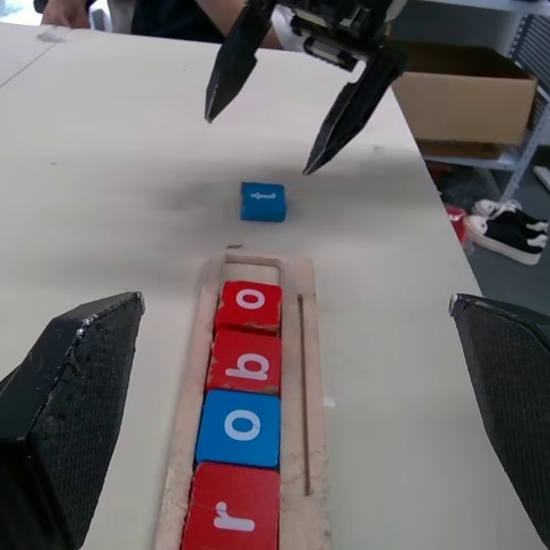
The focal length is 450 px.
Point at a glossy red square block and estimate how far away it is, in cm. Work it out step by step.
Location: (235, 499)
Endpoints: (189, 505), (278, 511)
Span in the image = sqrt((278 - 189)^2 + (511 - 505)^2) = 89 px
Physical span: about 3.1 cm
Distance from the camera = focal length * physical span / span in the image = 450 * 3.1 / 89 = 15.7 cm
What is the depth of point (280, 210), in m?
0.293
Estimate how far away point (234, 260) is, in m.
0.260
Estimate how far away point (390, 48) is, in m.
0.237
